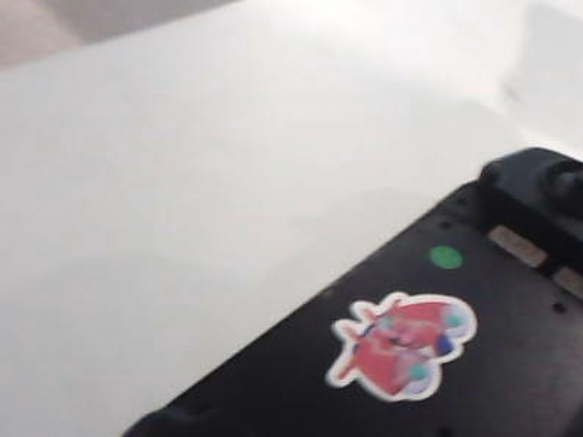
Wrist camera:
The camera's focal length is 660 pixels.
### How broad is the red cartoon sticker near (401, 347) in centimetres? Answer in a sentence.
From the image, the width of the red cartoon sticker near (401, 347) is estimated at 3.7 cm.

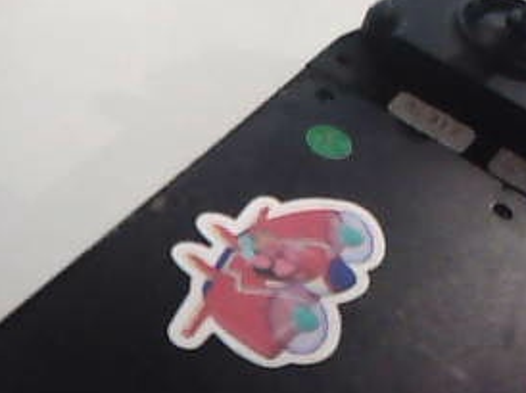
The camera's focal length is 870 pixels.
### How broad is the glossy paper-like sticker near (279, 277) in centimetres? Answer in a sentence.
From the image, the width of the glossy paper-like sticker near (279, 277) is estimated at 3.4 cm.

